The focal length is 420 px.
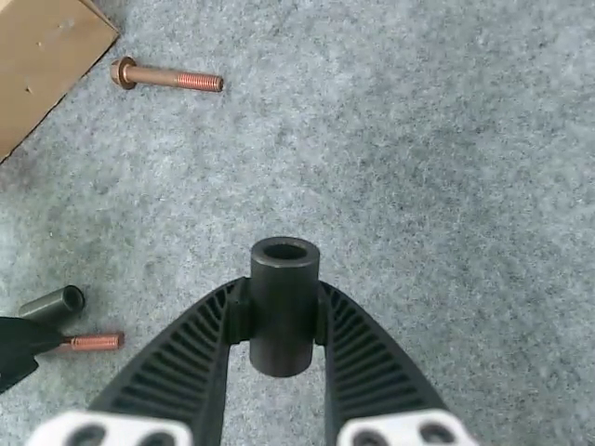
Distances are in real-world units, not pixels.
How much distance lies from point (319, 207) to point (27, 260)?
0.661ft

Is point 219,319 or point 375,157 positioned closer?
point 219,319

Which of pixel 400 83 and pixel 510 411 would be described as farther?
pixel 400 83

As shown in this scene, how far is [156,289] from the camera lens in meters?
0.255

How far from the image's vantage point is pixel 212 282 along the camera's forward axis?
9.71 inches

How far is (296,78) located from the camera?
0.254 meters

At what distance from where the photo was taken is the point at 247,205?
24.9 cm

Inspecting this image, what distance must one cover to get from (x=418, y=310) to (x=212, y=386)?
0.150 meters

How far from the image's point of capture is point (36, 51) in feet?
0.849

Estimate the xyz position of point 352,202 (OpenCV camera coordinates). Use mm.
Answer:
(26, -12, 234)

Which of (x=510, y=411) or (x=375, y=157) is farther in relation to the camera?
(x=375, y=157)

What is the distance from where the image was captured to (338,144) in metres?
0.241

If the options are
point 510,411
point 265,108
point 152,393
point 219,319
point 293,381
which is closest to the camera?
point 152,393

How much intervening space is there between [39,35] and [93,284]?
0.155m

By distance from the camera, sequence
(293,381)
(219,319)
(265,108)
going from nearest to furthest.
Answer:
(219,319) < (293,381) < (265,108)

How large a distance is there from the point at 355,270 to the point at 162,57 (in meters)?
0.192

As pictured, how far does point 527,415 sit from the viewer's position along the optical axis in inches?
7.72

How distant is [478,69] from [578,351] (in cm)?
15.1

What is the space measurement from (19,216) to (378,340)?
0.286m

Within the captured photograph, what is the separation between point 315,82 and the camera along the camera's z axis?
0.250 m

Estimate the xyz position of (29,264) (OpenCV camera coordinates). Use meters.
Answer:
(-0.184, 0.027, 0.280)

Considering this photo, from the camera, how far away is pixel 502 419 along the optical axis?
0.198 m

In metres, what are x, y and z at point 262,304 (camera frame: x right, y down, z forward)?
(-0.012, 0.023, 0.118)
